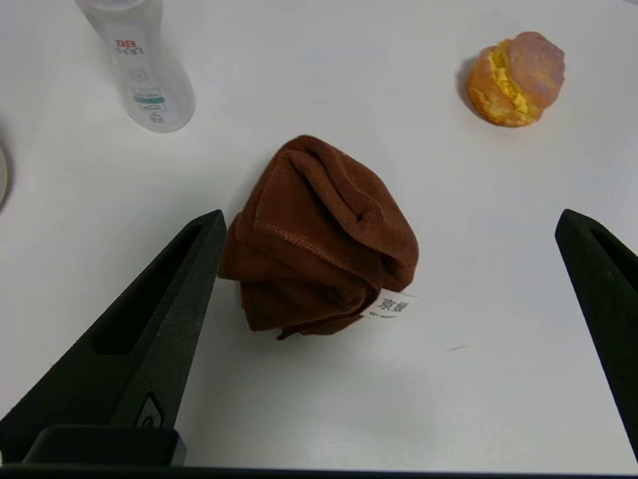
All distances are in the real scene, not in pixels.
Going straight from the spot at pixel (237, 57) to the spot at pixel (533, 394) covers 0.35 m.
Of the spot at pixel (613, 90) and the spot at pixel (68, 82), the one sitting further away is the spot at pixel (613, 90).
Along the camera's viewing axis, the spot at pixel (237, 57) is 0.37 m out.
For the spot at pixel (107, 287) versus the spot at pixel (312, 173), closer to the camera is the spot at pixel (312, 173).
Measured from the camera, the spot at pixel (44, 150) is 0.32 m away.
